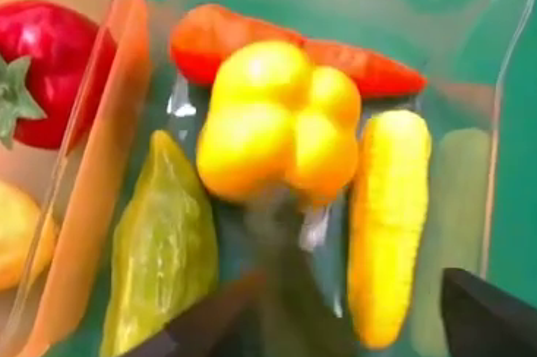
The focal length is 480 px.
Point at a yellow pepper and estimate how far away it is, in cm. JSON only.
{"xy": [277, 119], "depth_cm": 18.6}
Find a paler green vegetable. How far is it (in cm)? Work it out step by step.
Position in the image: (163, 249)
Endpoints: (113, 244), (217, 257)
Apparent size = sqrt((217 - 113)^2 + (257 - 244)^2) = 105 px
Actual size: about 4.6 cm
Depth = focal length * actual size / apparent size = 480 * 4.6 / 105 = 21.0 cm
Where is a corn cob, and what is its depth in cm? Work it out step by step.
Position in the image: (387, 221)
Endpoints: (379, 349), (394, 110)
Apparent size = sqrt((394 - 379)^2 + (349 - 110)^2) = 239 px
Actual size: about 12.1 cm
Depth = focal length * actual size / apparent size = 480 * 12.1 / 239 = 24.3 cm
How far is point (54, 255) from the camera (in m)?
0.196
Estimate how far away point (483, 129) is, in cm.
28.8
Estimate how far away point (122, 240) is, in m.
0.205
